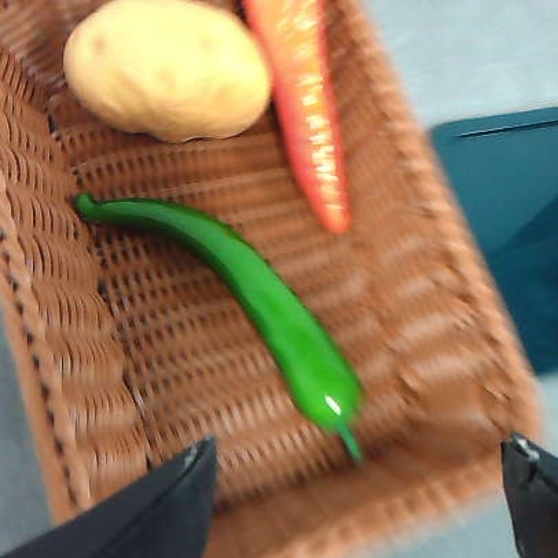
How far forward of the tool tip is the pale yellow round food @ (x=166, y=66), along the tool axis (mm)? approximately 191 mm
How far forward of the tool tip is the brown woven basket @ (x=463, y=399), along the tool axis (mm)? approximately 147 mm
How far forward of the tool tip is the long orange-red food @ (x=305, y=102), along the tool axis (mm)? approximately 217 mm
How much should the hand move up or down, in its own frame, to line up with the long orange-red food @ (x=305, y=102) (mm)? up: 69 mm
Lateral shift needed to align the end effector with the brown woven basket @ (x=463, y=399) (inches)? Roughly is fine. right: 2 in
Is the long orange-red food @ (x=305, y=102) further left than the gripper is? yes
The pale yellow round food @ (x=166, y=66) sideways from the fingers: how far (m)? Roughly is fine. left: 0.09 m
